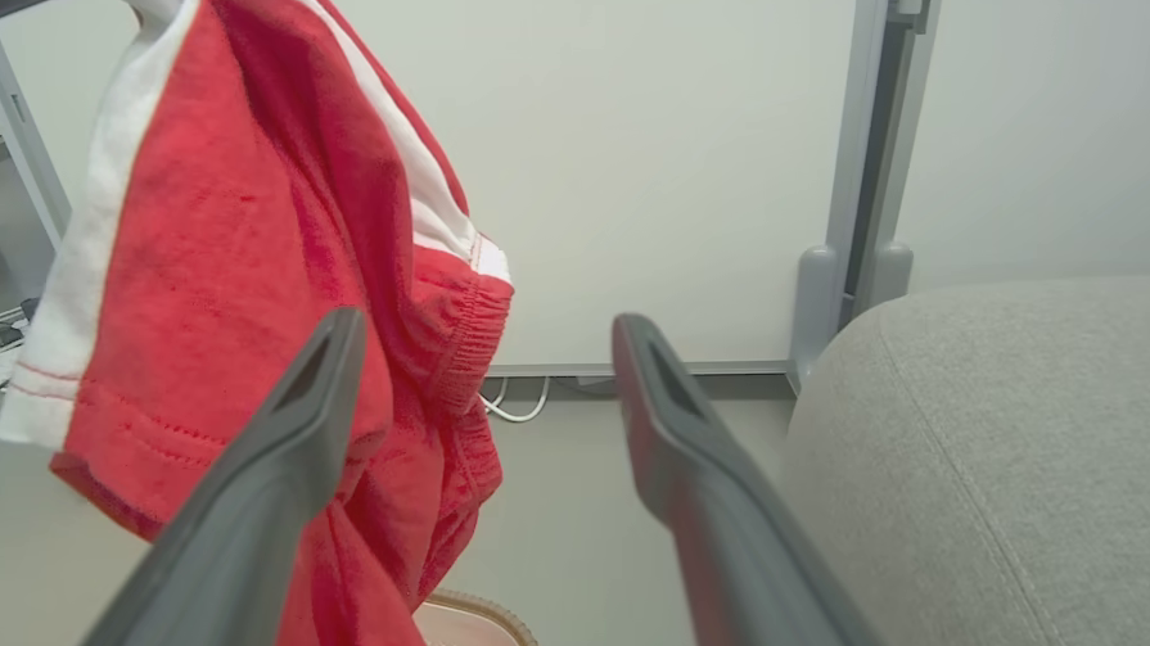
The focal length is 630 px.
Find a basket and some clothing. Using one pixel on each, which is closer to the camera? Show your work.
Basket: at (473, 631), depth: about 48.0 cm
Clothing: at (273, 209), depth: about 14.1 cm
Compare the depths: 14.1 < 48.0
Answer: clothing
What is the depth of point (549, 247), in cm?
76.4
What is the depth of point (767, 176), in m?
0.686
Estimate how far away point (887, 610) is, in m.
0.308
